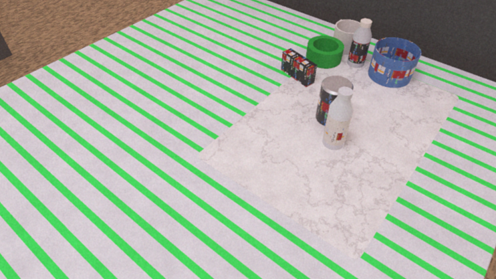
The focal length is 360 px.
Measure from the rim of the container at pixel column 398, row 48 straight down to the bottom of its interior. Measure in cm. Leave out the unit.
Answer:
8.5
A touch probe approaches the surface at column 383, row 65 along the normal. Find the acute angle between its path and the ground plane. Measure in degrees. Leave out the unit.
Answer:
0
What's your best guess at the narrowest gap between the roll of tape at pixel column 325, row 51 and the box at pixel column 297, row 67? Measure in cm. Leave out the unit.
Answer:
5.8
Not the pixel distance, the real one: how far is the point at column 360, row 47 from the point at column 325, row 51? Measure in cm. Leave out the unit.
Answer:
9.7
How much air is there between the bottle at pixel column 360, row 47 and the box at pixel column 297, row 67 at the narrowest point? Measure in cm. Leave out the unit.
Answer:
14.6
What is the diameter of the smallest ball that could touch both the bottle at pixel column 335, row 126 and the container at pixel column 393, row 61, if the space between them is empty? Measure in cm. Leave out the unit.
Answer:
25.5
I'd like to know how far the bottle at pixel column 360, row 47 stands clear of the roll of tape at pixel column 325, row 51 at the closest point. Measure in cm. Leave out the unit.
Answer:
1.8
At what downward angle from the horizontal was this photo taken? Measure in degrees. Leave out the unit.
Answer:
46
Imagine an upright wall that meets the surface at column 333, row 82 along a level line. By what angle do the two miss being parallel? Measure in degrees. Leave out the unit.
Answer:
90
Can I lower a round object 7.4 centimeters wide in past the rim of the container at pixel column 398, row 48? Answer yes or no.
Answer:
yes
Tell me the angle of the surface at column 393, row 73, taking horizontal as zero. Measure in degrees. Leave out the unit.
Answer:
90
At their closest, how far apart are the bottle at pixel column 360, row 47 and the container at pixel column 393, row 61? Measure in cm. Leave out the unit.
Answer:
1.8
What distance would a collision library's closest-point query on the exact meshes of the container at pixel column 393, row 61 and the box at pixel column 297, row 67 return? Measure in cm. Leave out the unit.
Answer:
16.6
